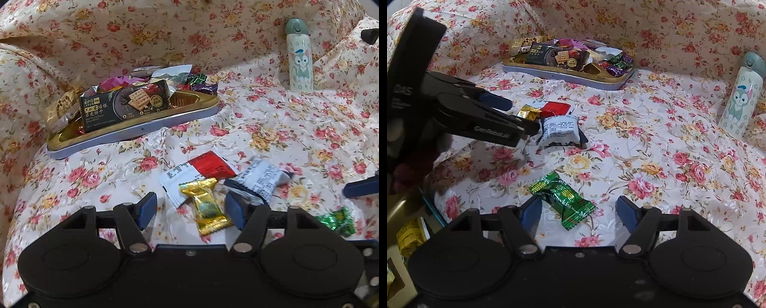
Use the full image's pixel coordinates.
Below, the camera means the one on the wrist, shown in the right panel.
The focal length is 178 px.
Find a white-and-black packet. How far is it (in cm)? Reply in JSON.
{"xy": [560, 130], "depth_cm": 19.8}
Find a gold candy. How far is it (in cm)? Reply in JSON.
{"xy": [528, 112], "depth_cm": 22.7}
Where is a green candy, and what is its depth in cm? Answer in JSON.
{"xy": [563, 199], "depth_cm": 14.9}
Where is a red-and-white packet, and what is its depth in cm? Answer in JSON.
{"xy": [556, 108], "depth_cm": 25.3}
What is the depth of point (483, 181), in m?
0.17
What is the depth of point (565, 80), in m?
0.31
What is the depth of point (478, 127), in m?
0.12
